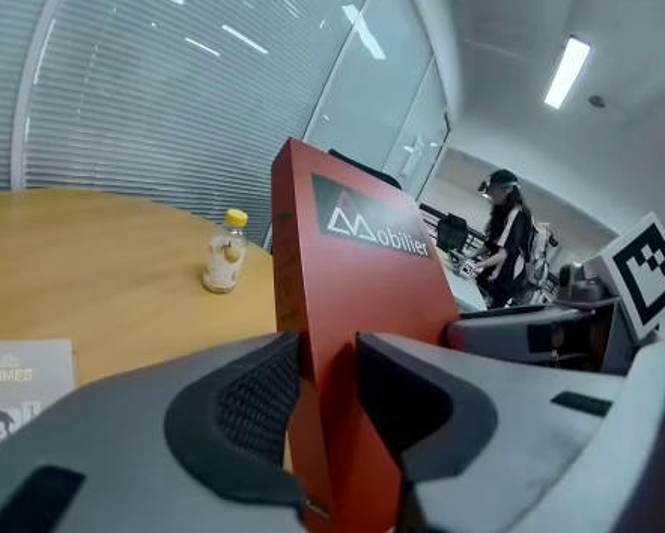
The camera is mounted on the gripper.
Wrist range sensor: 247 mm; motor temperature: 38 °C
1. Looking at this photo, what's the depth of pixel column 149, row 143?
22.0 in
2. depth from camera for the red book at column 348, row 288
5.3 in
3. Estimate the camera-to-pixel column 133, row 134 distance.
19.7 in
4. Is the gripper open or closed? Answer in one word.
Closed
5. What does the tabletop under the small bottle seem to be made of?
The tabletop seems to be made of wood or a wood-look laminate.
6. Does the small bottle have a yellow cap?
Yes, the small bottle has a yellow cap.
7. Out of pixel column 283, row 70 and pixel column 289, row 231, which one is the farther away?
pixel column 283, row 70
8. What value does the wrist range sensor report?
The wrist range sensor reports 247 mm.
